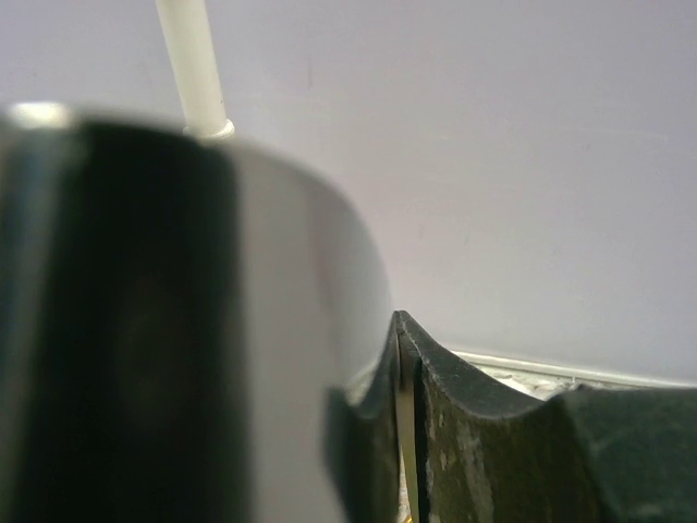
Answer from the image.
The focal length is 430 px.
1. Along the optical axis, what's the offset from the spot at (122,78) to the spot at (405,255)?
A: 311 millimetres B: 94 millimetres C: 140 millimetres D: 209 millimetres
B: 94 millimetres
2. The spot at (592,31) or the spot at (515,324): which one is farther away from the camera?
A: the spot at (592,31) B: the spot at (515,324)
B: the spot at (515,324)
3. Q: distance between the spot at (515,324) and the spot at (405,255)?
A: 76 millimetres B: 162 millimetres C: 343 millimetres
B: 162 millimetres
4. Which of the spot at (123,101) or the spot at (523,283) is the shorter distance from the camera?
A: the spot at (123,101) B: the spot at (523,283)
A: the spot at (123,101)
